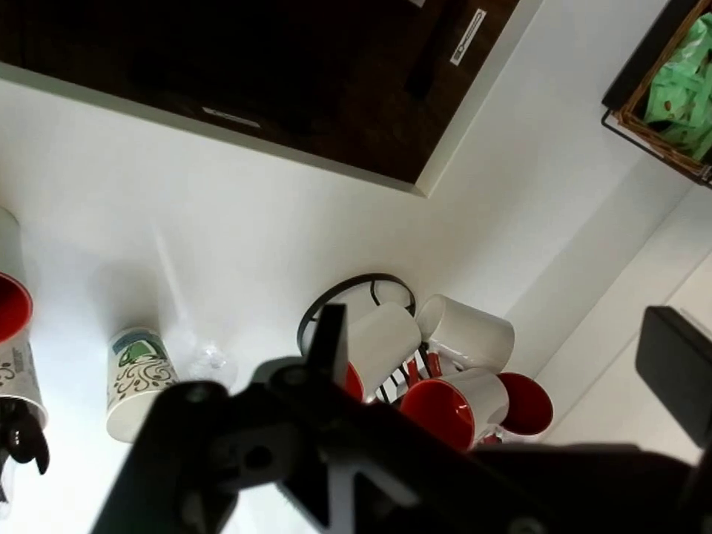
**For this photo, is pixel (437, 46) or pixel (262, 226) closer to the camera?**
pixel (262, 226)

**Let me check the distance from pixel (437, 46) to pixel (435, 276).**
13.0 inches

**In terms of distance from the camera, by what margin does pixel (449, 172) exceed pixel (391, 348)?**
3.9 inches

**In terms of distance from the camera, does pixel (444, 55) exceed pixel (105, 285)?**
yes

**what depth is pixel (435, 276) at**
32.5 inches

